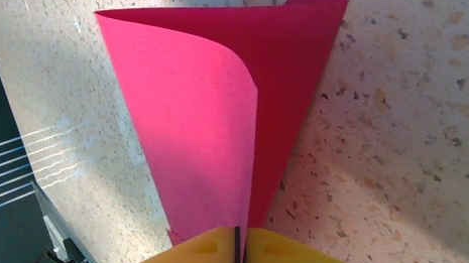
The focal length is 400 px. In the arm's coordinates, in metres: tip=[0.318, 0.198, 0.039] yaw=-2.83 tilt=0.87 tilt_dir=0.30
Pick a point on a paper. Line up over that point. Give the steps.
Paper: at (218, 83)
Going straight down, the gripper lands at: (331, 189)
Error right in the image ≈ -0.031 m
Error up in the image ≈ 0.028 m
Image right, in the arm's axes = (cos(yaw), sin(yaw)) = (cos(-2.83), sin(-2.83)) = (-0.952, -0.307)
Image up, in the arm's axes = (-sin(yaw), cos(yaw)) = (0.307, -0.952)
Move = error right * image right + error up * image up = -0.031 * (-0.952, -0.307) + 0.028 * (0.307, -0.952) = (0.038, -0.017) m
New position = tip + move = (0.318, 0.198) + (0.038, -0.017) = (0.356, 0.181) m
Distance to move = sqrt(0.038^2 + (-0.017)^2) = 0.042 m
Lined up before the move (within 0.02 m)? 0.042 >= 0.02, so no
